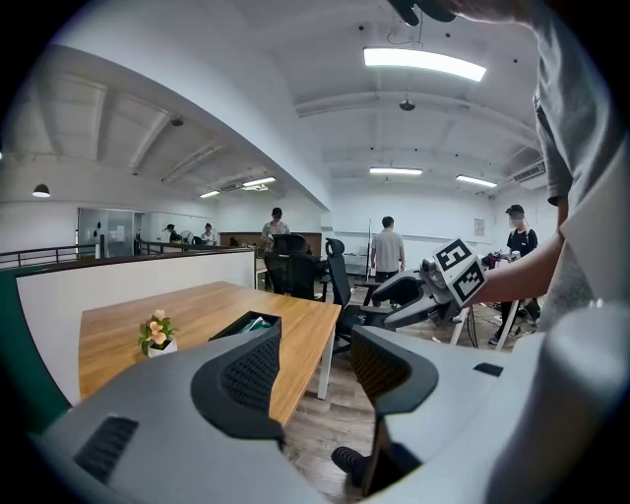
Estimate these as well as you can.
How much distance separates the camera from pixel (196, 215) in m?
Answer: It's roughly 5.33 m from the lens.
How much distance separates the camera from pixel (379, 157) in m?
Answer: It's roughly 3.22 m from the lens.
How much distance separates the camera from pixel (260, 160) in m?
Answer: It's roughly 1.76 m from the lens.
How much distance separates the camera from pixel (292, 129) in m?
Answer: It's roughly 2.09 m from the lens.
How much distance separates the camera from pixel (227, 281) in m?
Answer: It's roughly 1.23 m from the lens.
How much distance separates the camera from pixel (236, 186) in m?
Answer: It's roughly 4.45 m from the lens.
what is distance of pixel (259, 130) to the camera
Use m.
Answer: Looks like 1.41 m.
